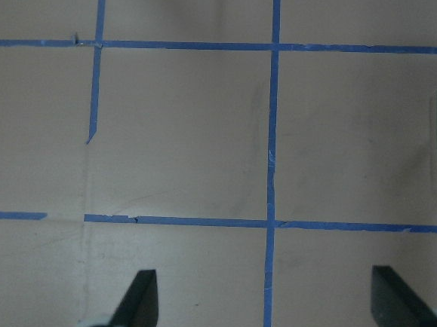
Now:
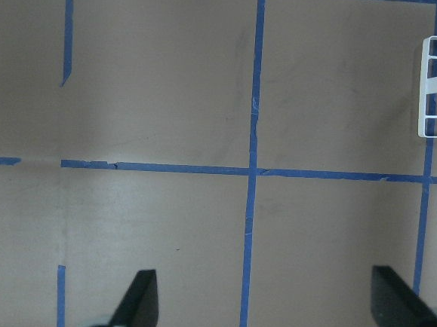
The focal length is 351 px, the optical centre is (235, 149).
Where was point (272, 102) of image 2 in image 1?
[289, 154]
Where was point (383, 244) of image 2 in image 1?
hidden
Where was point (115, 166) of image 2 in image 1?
[136, 220]
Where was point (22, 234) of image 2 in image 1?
[45, 289]
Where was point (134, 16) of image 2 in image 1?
[155, 77]
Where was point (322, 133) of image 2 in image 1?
[340, 184]
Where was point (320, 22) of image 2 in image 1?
[332, 76]
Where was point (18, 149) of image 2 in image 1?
[44, 204]
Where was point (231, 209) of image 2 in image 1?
[250, 263]
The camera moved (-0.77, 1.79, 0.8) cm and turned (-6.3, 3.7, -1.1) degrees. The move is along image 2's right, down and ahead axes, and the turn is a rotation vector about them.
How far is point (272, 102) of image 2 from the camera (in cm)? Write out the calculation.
Match in image 1: (289, 154)
Lens distortion: small
With the camera's turn undone = (289, 154) rotated by (6.3, -3.7, 1.1) degrees = (266, 116)
Parallax in y = 116 - 102 = 14 px
Pixels from centre = 116 - 149 = -33 px
Depth = (focal length * move down - pixels from centre * move ahead) / parallax = (351 * 1.79 - (-33) * 0.8) / 14 = (628.29 - (-26.4)) / 14 = 654.69 / 14 = 46.8 cm
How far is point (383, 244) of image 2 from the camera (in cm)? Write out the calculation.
Match in image 1: hidden, so can't triangulate
Depth ≈ 47.8 cm
